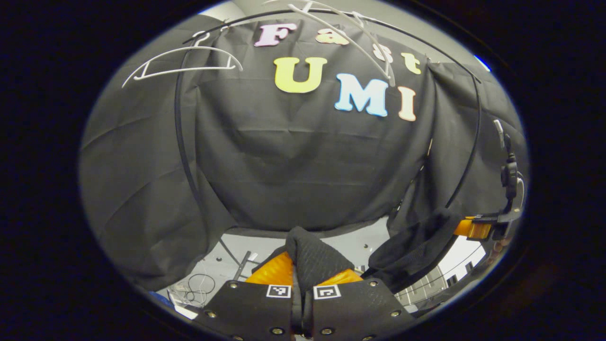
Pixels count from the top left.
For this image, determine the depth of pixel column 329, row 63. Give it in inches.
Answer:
About 21.3in from the camera.
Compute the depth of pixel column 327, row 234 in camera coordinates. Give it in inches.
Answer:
I'd estimate 44.2in.
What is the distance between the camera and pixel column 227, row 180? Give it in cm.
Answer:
Around 82.6cm.
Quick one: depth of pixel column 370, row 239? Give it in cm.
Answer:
The depth is 108.9cm.
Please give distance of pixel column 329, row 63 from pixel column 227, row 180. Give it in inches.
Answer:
Straight line: 36.0in.
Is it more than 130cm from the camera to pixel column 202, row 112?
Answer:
nope
